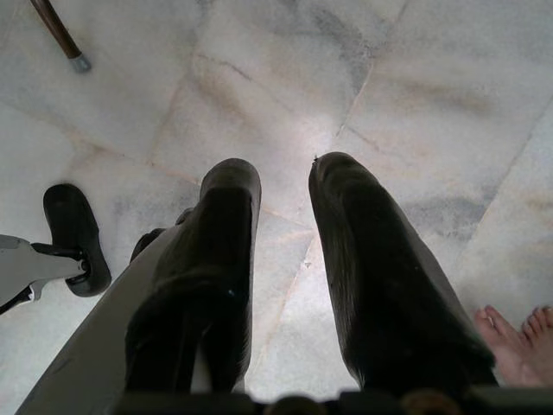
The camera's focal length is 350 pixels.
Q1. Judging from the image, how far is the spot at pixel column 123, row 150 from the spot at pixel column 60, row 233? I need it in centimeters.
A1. The real-world distance between the spot at pixel column 123, row 150 and the spot at pixel column 60, row 233 is approximately 16.9 centimeters.

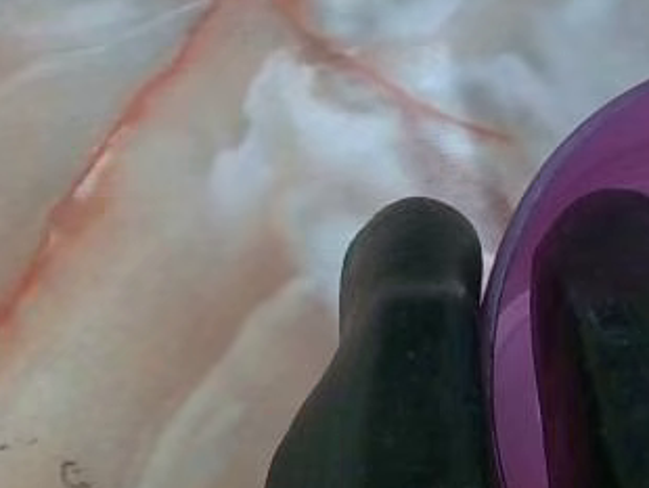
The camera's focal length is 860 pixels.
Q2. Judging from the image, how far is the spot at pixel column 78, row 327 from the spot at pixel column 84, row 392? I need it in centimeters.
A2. The real-world distance between the spot at pixel column 78, row 327 and the spot at pixel column 84, row 392 is approximately 1.4 centimeters.

